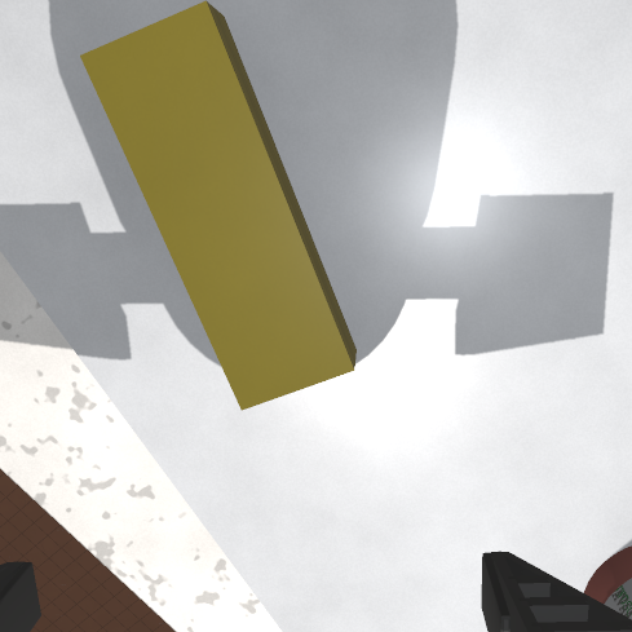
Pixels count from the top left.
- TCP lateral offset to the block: 0.018 m left
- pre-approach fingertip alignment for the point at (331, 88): 0.012 m right / 0.104 m up
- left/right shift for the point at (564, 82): 0.080 m right
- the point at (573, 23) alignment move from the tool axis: 0.082 m right / 0.122 m up
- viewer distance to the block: 0.190 m
